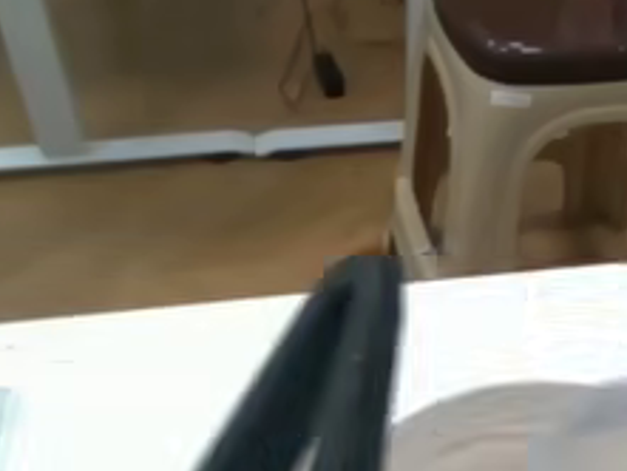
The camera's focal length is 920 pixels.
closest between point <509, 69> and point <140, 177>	point <509, 69>
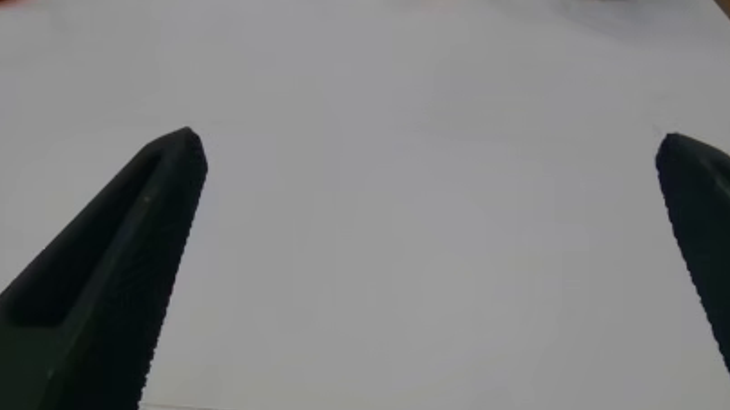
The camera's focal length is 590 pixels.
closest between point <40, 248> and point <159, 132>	point <40, 248>
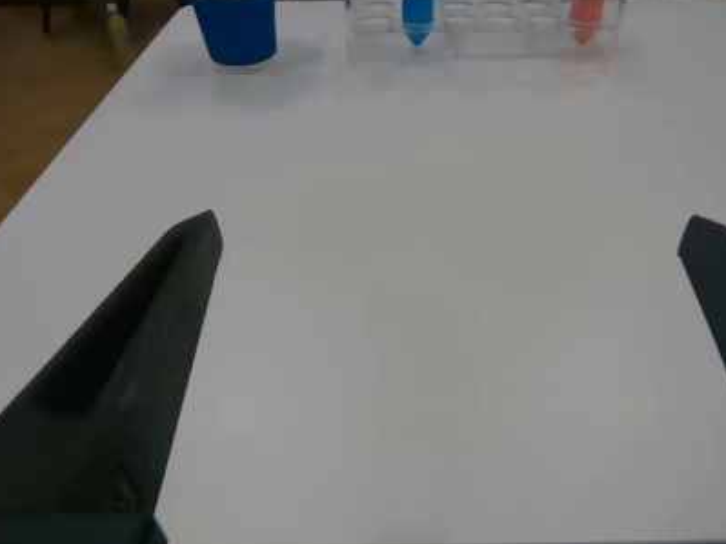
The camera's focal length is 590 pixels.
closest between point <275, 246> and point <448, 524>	point <448, 524>
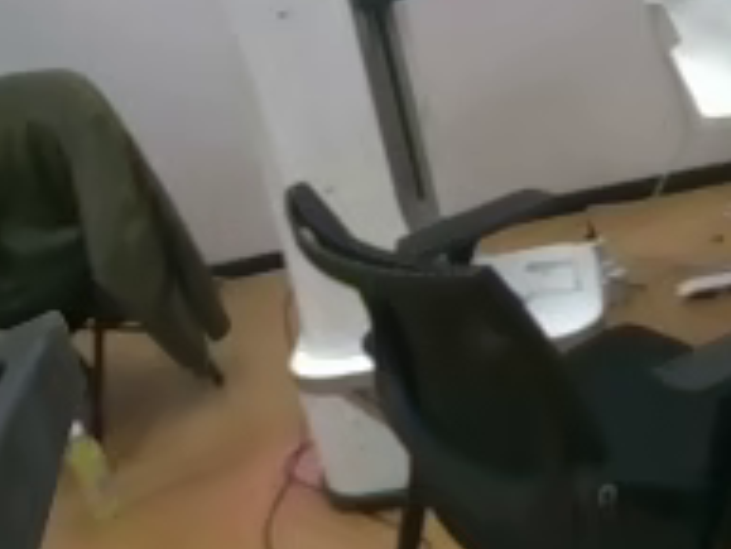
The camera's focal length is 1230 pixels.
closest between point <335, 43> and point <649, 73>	point <335, 43>
